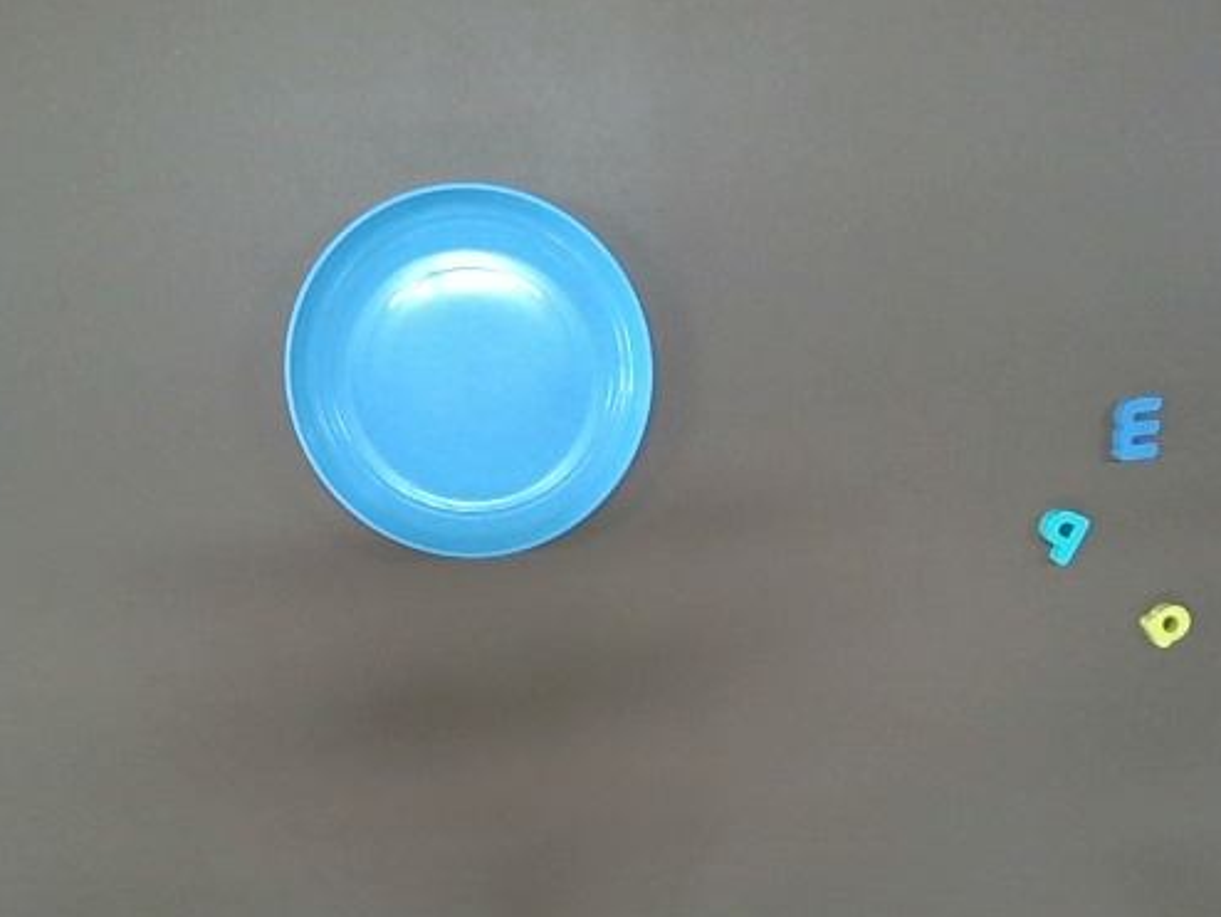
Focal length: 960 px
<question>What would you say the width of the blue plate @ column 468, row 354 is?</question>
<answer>196 millimeters</answer>
